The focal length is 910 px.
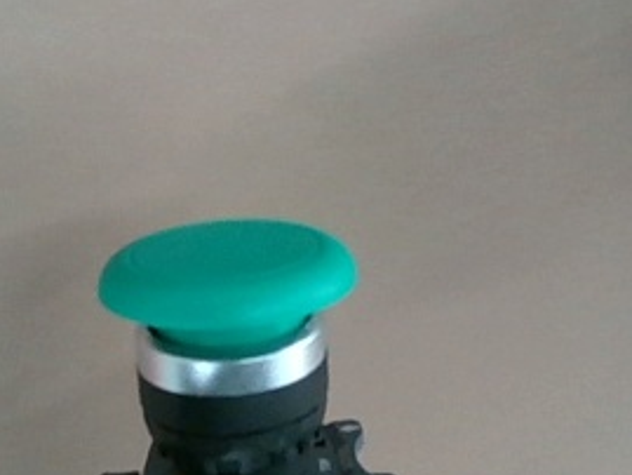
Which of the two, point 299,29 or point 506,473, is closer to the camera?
point 299,29

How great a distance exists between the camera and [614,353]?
0.952 feet

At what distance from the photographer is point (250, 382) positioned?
131mm

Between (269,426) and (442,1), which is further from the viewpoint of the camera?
(442,1)

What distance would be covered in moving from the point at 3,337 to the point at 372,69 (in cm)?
11.9

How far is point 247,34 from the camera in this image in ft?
0.744

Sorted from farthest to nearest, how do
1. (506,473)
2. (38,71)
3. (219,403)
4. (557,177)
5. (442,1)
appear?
(506,473)
(557,177)
(442,1)
(38,71)
(219,403)

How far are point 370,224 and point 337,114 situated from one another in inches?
1.31

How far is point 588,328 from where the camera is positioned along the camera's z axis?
28.4 cm

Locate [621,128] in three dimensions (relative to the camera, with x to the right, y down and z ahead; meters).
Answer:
(0.089, -0.032, 0.264)

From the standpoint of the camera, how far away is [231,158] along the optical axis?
0.777 ft

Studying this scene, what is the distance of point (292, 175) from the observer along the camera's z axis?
24.3 centimetres

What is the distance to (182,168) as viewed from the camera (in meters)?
0.234

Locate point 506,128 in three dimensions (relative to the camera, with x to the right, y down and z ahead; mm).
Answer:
(53, -31, 255)

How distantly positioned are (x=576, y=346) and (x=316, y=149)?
0.108 meters

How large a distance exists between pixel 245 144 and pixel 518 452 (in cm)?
13.6

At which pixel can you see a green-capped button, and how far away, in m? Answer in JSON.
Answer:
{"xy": [229, 273], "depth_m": 0.138}

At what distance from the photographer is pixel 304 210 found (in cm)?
24.7
